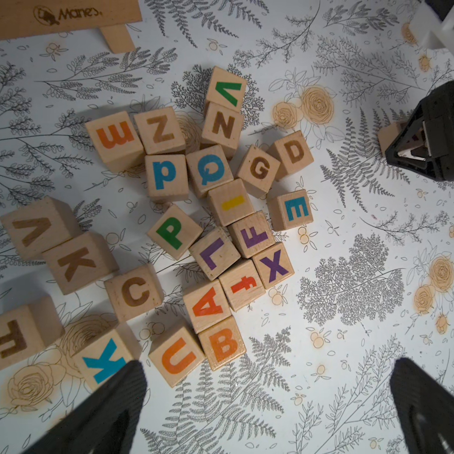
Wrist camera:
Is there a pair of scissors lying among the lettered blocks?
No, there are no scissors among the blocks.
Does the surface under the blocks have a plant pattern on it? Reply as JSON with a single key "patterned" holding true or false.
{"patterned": true}
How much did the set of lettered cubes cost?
I can't tell what the cubes cost from the photo.
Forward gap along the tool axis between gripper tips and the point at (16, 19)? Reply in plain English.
13 cm along the approach axis.
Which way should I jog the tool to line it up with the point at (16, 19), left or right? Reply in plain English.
Left!
